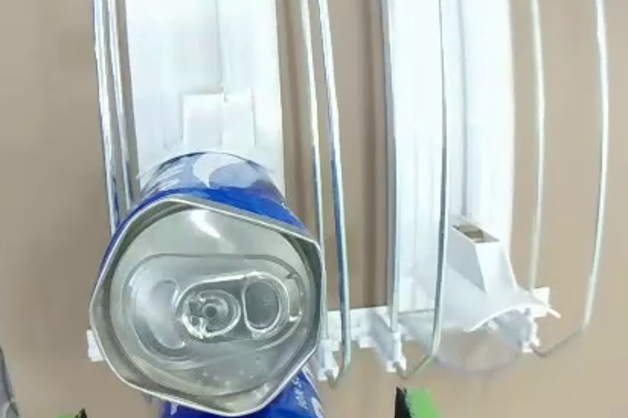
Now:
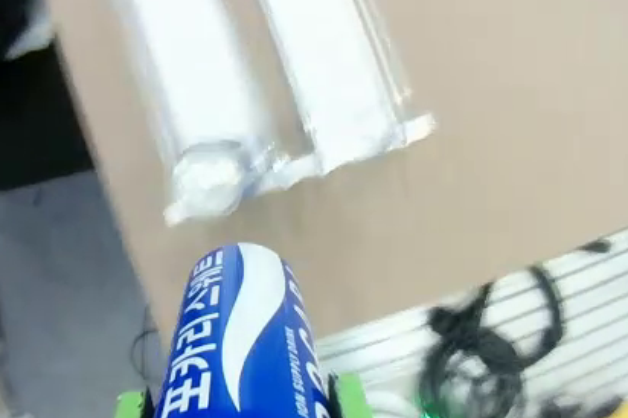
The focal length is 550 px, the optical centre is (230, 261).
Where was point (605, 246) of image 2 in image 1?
out of view
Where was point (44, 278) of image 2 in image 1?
out of view
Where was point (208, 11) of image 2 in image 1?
out of view
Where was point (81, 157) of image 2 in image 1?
out of view
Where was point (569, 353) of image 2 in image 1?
out of view
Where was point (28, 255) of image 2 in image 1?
out of view
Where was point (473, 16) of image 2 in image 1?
out of view
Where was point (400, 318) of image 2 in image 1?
out of view
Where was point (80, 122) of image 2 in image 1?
out of view
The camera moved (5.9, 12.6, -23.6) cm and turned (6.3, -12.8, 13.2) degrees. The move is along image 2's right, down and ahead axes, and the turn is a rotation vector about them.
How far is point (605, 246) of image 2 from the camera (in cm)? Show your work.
Match in image 1: out of view, so can't triangulate
Depth ≈ 58.6 cm
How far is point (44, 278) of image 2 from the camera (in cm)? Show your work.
Match in image 1: out of view, so can't triangulate
Depth ≈ 153.3 cm
